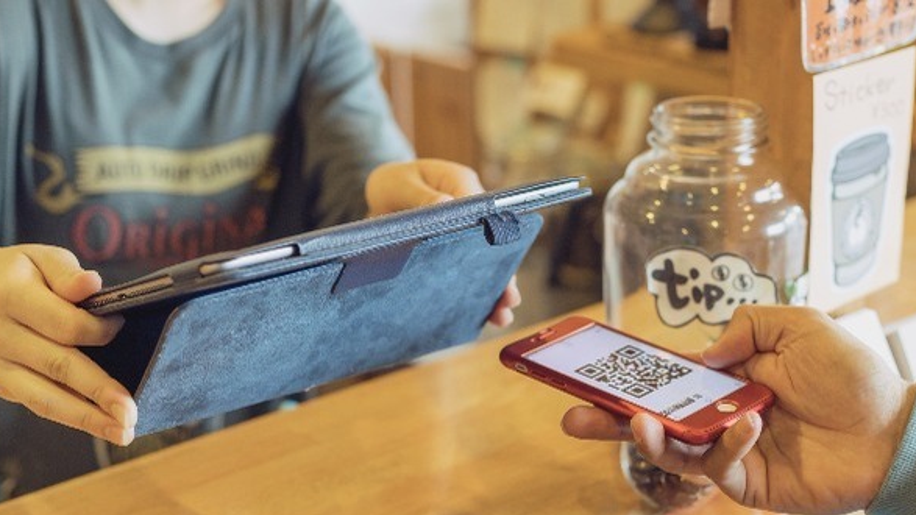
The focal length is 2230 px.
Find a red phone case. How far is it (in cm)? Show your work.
Pixel: (620, 406)
Opposite edges: (504, 347), (763, 409)
Apparent span = sqrt((763 - 504)^2 + (409 - 347)^2) = 266 px
True span: about 13.1 cm
Depth = focal length * true span / apparent span = 2230 * 13.1 / 266 = 109.8 cm
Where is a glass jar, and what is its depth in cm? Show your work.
Pixel: (696, 241)
Opposite edges: (646, 500), (724, 97)
Apparent span = sqrt((724 - 646)^2 + (500 - 97)^2) = 410 px
True span: about 22.2 cm
Depth = focal length * true span / apparent span = 2230 * 22.2 / 410 = 120.7 cm
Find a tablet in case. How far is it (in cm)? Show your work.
Pixel: (317, 305)
Opposite edges: (106, 370), (589, 192)
Apparent span = sqrt((589 - 106)^2 + (370 - 192)^2) = 515 px
True span: about 24.4 cm
Depth = focal length * true span / apparent span = 2230 * 24.4 / 515 = 105.7 cm
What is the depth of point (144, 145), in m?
1.395
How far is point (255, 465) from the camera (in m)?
1.238
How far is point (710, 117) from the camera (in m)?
1.218
